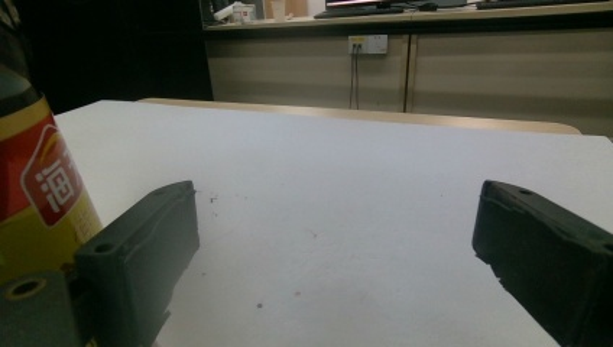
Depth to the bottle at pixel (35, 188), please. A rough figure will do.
2 in
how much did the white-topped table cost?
I can't tell the table's price from a photo.
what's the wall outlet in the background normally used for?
It's normally used to supply electrical power to plugged-in devices.
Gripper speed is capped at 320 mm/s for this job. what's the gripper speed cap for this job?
The gripper speed cap is 320 mm/s.
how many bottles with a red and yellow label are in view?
There is one bottle with a red and yellow label.
